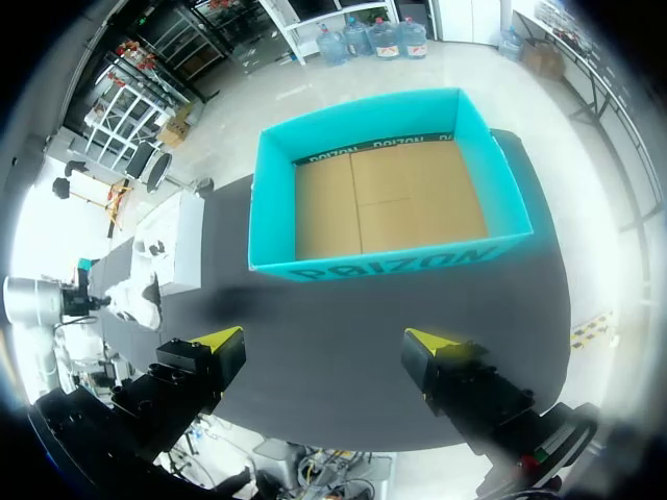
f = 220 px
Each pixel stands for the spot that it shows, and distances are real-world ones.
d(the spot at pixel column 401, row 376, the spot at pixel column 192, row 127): 12.0 feet
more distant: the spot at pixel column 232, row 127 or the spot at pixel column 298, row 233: The spot at pixel column 232, row 127
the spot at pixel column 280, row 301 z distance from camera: 1.5 feet
